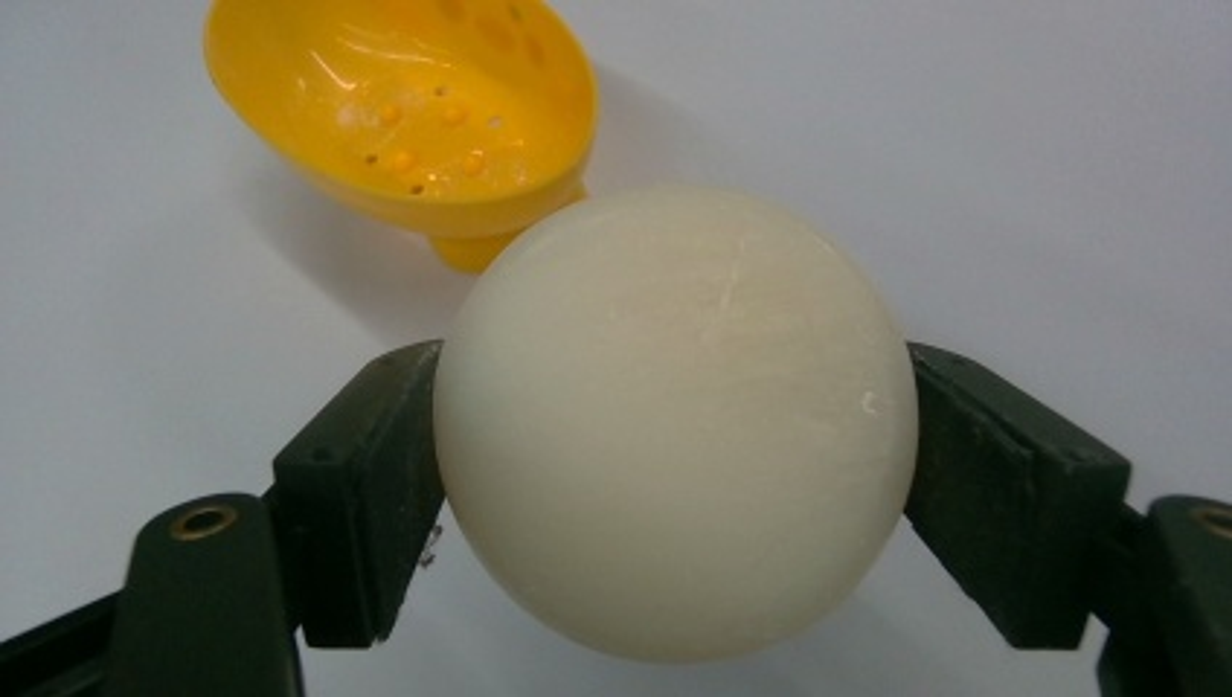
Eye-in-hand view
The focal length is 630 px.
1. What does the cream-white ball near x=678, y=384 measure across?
Around 6.3 cm, I'd say.
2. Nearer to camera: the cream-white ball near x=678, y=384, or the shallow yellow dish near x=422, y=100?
The cream-white ball is the nearer one.
